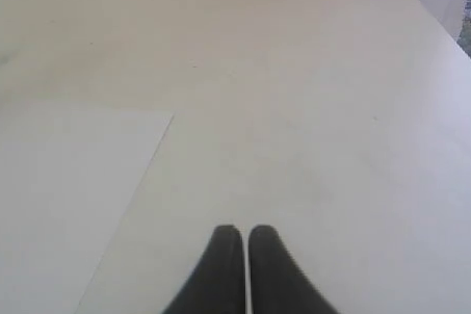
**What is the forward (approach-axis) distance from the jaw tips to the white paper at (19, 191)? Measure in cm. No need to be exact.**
22

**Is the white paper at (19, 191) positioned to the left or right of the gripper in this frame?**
left

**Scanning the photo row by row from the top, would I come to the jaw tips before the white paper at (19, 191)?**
no

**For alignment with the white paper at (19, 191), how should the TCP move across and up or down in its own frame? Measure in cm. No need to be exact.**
15 to the left / 9 down

